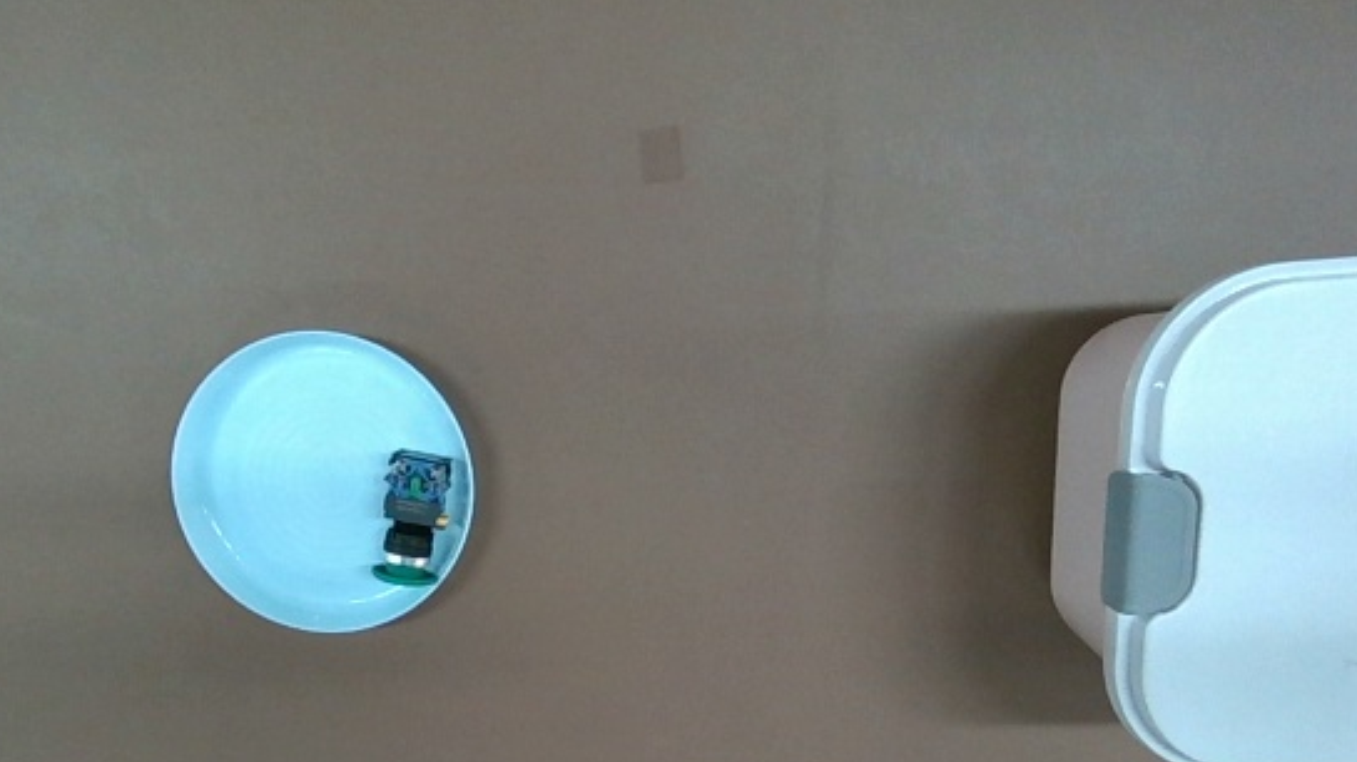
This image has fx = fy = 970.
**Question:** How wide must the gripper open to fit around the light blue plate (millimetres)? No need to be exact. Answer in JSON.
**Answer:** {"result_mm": 189}

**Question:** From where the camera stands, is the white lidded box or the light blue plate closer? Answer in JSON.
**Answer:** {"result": "white lidded box"}

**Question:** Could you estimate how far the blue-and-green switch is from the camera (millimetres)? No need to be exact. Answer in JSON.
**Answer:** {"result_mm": 571}

